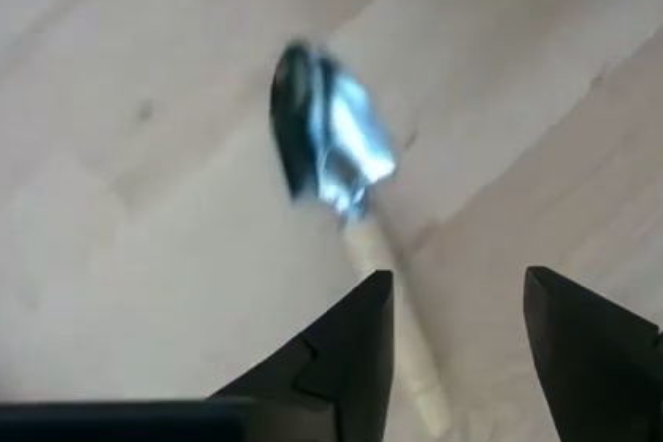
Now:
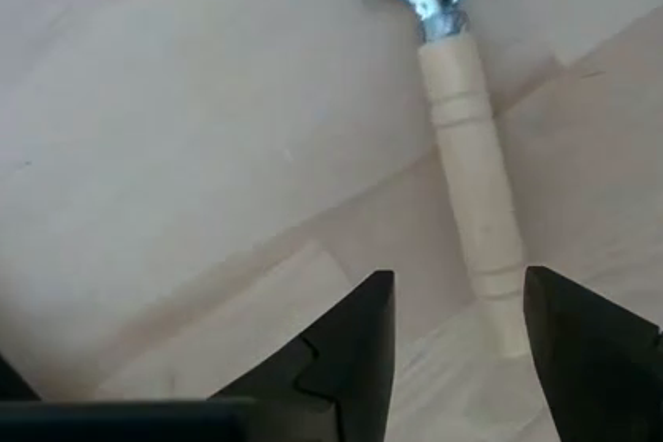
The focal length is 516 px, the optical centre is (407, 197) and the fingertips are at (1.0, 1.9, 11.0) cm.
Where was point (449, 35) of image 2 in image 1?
[360, 221]
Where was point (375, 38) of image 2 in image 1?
[307, 238]
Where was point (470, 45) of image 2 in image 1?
[375, 225]
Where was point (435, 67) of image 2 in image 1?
[352, 243]
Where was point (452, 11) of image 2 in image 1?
[360, 203]
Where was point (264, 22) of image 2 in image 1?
[234, 233]
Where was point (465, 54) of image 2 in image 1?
[373, 231]
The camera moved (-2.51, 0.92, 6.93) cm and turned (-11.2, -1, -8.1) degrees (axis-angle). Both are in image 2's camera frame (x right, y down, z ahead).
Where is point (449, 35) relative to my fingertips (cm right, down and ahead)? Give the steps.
In image 1: (360, 221)
Lens distortion: small
Without the rotation = (360, 221) rotated by (11.2, 1, 8.1) degrees = (373, 114)
Shift in y = 114 - 35 = 79 px
Pixels from centre = 114 - 197 = -83 px
Depth = (focal length * move down - pixels from centre * move ahead) / shift = (516 * 0.92 - (-83) * 6.93) / 79 = (474.72 - (-575.19)) / 79 = 1049.91 / 79 = 13.3 cm
Right of the camera = (x - centre x) * depth / focal length = (449 - 407) * 13.3 / 516 = 1.1 cm
Down from the camera = (y - centre y) * depth / focal length = (35 - 197) * 13.3 / 516 = -4.2 cm
Offset = (right, down, depth) - fingertips = (1.1, -4.2, 13.3) - (1.0, 1.9, 11.0) = (0.1, -6.1, 2.3) cm
Would the fingertips close on that exact spot? no
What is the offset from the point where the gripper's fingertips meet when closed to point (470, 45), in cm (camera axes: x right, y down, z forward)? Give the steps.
In image 1: (375, 225)
Lens distortion: small
Without the rotation = (375, 225) rotated by (11.2, 1, 8.1) degrees = (387, 120)
Shift in x = 387 - 470 = -83 px
Pixels from centre = 387 - 407 = -20 px
Depth = (focal length * move right - pixels from centre * move ahead) / shift = (516 * (-2.51) - (-20) * 6.93) / (-83) = (-1295.16 - (-138.6)) / (-83) = -1156.56 / (-83) = 13.9 cm
Right of the camera = (x - centre x) * depth / focal length = (470 - 407) * 13.9 / 516 = 1.7 cm
Down from the camera = (y - centre y) * depth / focal length = (45 - 197) * 13.9 / 516 = -4.1 cm
Offset = (right, down, depth) - fingertips = (1.7, -4.1, 13.9) - (1.0, 1.9, 11.0) = (0.7, -6.0, 2.9) cm
Would the fingertips close on that exact spot? no
